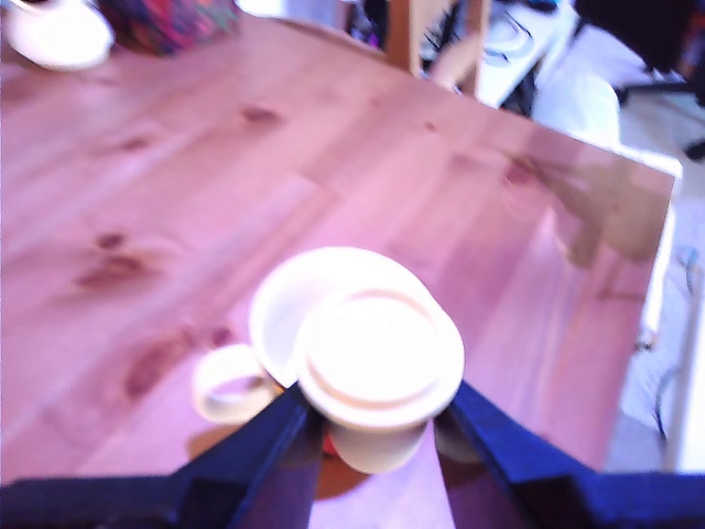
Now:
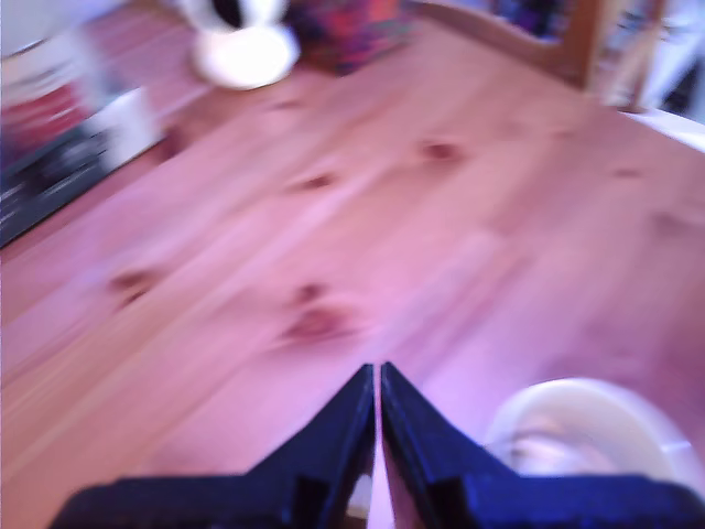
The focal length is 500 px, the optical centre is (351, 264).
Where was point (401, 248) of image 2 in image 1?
[216, 196]
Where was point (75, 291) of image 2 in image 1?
out of view
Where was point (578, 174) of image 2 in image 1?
[388, 130]
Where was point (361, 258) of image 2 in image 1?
[173, 207]
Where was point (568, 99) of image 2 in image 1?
[381, 73]
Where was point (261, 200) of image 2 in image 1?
[68, 162]
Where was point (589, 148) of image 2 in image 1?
[398, 109]
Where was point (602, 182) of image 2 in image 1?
[408, 135]
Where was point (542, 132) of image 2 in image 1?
[356, 98]
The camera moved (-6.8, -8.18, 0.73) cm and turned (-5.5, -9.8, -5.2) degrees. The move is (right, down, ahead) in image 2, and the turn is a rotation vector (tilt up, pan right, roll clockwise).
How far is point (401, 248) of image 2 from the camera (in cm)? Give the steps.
In image 1: (216, 196)
Lens distortion: small
With the camera's turn undone = (216, 196) rotated by (5.5, 9.8, 5.2) degrees = (312, 141)
Shift in y = 141 − 248 = -107 px
Pixels from centre = 141 − 264 = -123 px
Depth = (focal length × move down − pixels from centre × move ahead) / shift = (500 × (-8.18) − (-123) × 0.73) / (-107) = (-4090 − (-89.79)) / (-107) = -4000.21 / (-107) = 37.4 cm
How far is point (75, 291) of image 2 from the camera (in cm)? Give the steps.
In image 1: out of view, so can't triangulate
Depth by eye ≈ 35.3 cm
